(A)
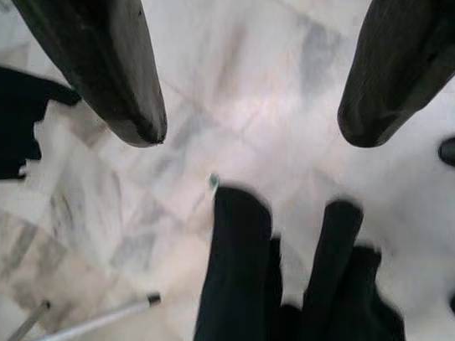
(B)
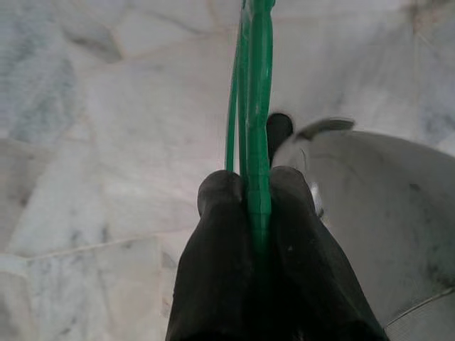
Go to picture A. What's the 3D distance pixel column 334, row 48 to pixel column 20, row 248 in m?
1.117 meters
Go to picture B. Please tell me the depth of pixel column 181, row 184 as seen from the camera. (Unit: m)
0.630 meters
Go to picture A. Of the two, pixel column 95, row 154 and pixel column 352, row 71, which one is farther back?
pixel column 95, row 154
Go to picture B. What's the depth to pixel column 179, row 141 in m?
0.608 meters
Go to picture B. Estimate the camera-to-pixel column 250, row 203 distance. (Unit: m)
0.071 meters
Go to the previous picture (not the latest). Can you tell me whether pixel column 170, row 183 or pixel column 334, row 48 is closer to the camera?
pixel column 334, row 48
